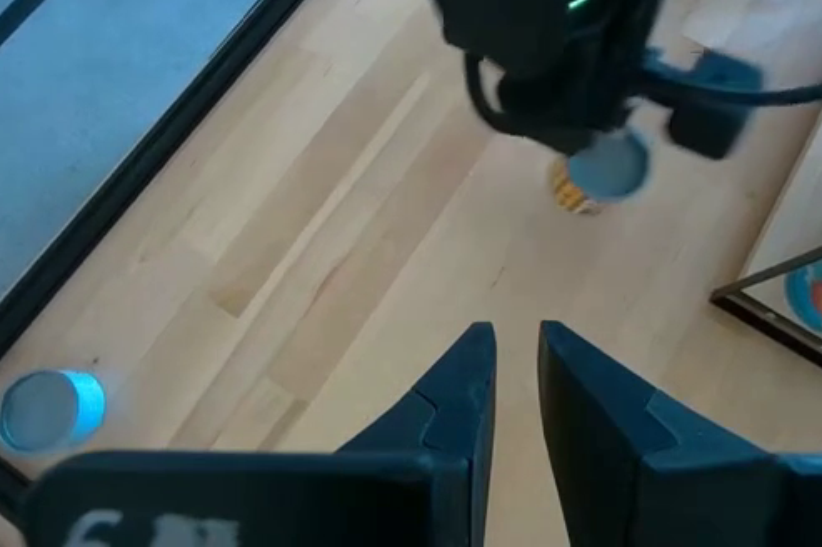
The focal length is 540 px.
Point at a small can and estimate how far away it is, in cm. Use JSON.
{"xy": [50, 406], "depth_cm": 41.3}
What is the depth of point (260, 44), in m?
0.53
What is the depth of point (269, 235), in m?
0.48
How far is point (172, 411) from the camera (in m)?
0.44
